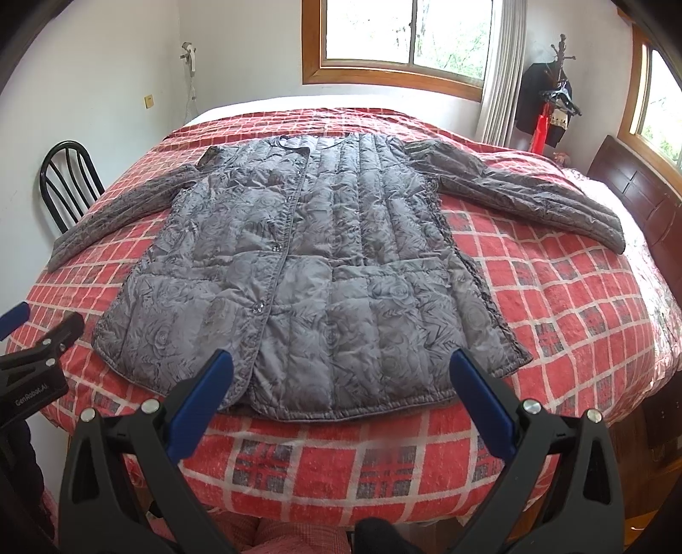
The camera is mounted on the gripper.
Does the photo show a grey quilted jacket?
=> yes
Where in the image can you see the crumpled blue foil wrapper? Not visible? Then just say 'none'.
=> none
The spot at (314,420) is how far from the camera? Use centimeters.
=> 17.2
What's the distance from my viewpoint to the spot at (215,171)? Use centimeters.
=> 43.1
